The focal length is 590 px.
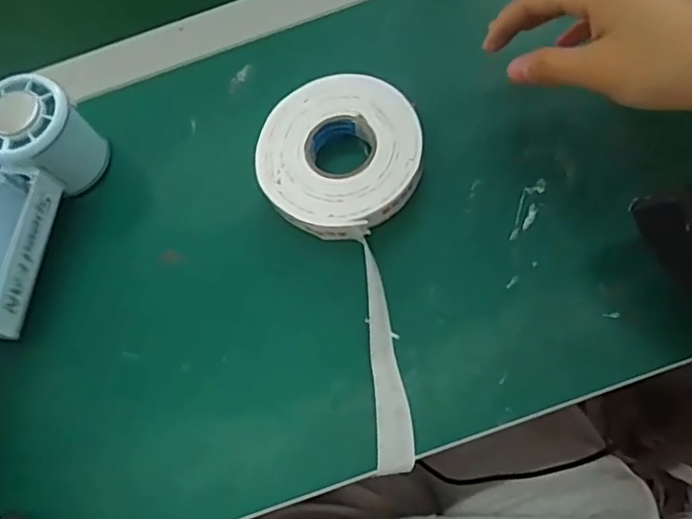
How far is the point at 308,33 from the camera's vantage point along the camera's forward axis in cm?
41.8

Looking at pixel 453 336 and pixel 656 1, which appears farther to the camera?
pixel 453 336

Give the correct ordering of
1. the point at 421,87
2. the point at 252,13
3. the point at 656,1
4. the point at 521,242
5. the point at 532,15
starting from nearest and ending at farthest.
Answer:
the point at 656,1 < the point at 532,15 < the point at 521,242 < the point at 421,87 < the point at 252,13

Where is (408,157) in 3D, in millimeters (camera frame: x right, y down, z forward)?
(37, -60, 347)

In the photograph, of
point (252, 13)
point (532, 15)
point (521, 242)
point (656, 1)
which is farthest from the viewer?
point (252, 13)

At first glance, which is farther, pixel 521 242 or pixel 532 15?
pixel 521 242

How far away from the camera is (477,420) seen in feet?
1.016

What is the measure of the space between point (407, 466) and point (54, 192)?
0.269m

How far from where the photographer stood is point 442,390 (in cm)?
31.8

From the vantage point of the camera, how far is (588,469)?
1.516 feet

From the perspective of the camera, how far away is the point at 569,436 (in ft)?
1.509

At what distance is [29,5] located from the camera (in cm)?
88.9

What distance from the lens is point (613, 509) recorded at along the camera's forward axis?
17.90 inches

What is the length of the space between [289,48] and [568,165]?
0.672ft

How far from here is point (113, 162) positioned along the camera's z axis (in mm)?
398

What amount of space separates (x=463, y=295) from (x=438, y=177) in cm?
7.7

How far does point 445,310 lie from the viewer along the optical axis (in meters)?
0.333

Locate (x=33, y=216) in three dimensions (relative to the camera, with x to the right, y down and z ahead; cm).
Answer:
(-18.5, -2.6, 35.5)

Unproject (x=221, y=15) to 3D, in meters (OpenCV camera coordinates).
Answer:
(-0.090, -0.177, 0.432)

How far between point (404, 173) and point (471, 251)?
0.196 ft

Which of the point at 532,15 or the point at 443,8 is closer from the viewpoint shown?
the point at 532,15

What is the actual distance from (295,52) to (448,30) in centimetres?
10.6

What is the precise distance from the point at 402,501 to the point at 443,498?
0.033m
